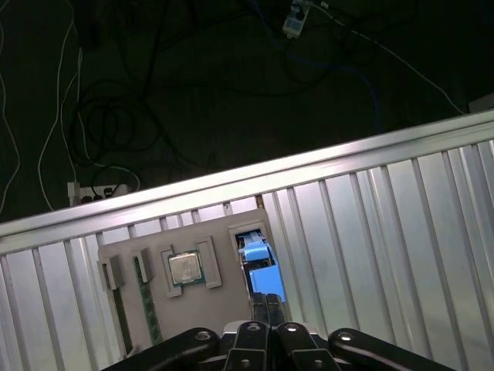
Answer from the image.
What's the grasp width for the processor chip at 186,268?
1.4 inches
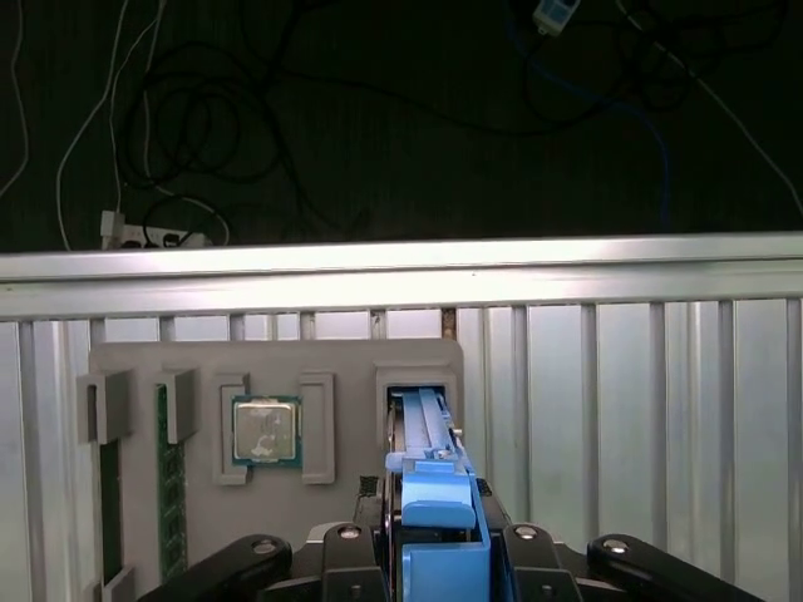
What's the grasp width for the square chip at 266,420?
1.3 inches
